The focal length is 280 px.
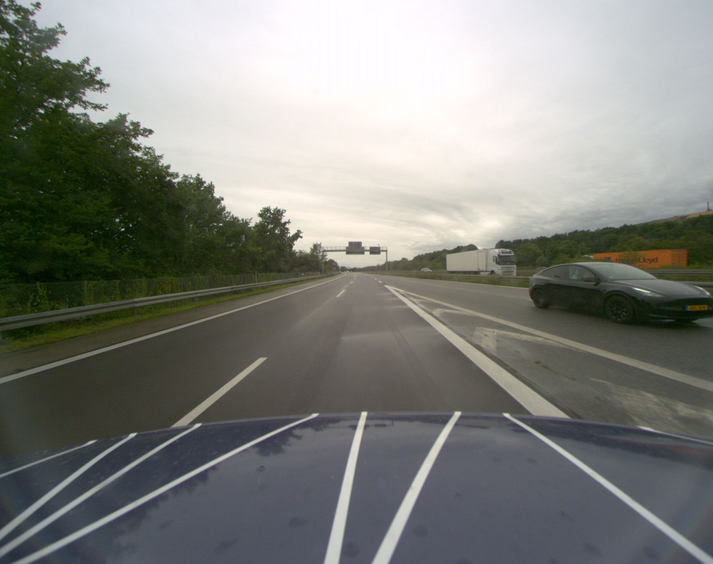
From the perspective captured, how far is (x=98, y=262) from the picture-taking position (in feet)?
43.3

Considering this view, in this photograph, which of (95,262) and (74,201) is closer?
(74,201)

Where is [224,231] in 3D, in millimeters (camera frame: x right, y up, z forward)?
(-12119, 4613, 25691)

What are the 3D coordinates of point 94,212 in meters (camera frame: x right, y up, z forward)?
(-11.06, 2.96, 11.99)

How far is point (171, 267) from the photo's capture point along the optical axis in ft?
60.6

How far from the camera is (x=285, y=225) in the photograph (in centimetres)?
4317

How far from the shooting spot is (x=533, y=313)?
9123 mm

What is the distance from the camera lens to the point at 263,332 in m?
8.15

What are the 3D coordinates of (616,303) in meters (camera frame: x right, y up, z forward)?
(7.80, -0.63, 8.08)

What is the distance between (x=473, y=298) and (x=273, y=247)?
3278cm

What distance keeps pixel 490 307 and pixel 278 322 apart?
26.0ft

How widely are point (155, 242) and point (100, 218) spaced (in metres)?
5.70

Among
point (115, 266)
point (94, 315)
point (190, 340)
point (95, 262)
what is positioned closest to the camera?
point (190, 340)

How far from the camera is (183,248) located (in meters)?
18.8

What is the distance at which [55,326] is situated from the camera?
28.1 ft

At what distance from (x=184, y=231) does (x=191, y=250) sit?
305 cm

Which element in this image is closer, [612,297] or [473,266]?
[612,297]

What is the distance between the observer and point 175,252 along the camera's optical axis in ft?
59.8

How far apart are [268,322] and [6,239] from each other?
9.31 metres

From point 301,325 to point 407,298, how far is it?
6951 mm

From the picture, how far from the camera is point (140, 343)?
7.48 m

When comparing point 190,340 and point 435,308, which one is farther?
point 435,308

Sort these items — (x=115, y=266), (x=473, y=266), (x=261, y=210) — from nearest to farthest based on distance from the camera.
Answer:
(x=115, y=266) → (x=473, y=266) → (x=261, y=210)
